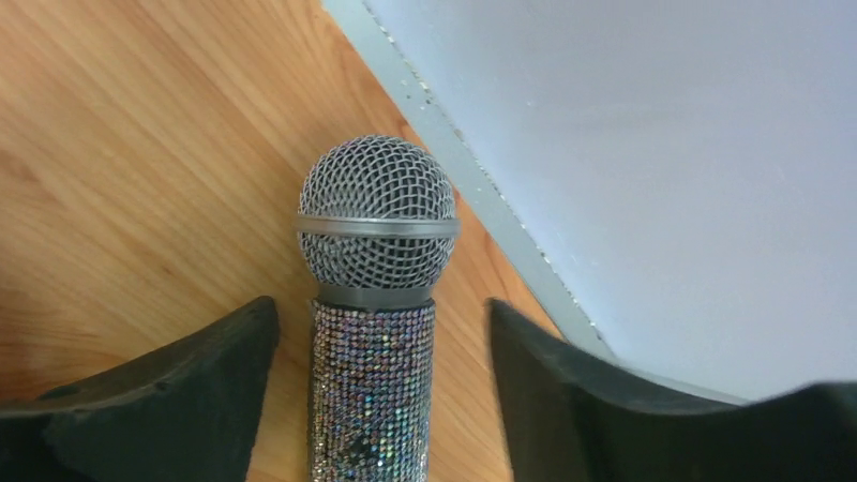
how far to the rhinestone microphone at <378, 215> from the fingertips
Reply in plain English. Distance is 3.9 cm.
